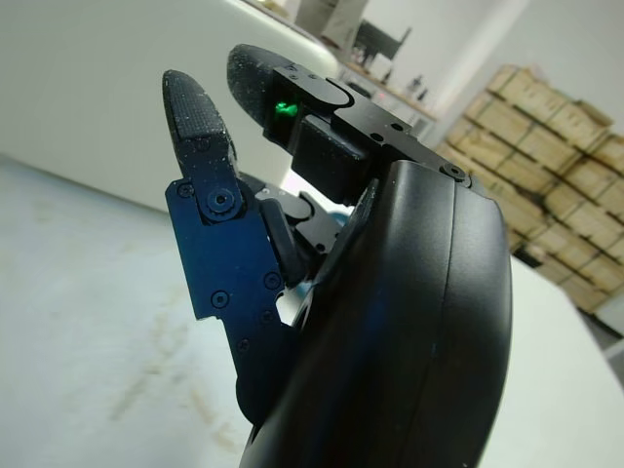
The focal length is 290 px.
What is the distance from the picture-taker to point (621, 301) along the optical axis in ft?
9.080

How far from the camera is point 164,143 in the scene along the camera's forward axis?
8.02 inches

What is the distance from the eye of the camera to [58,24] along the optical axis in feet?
0.525
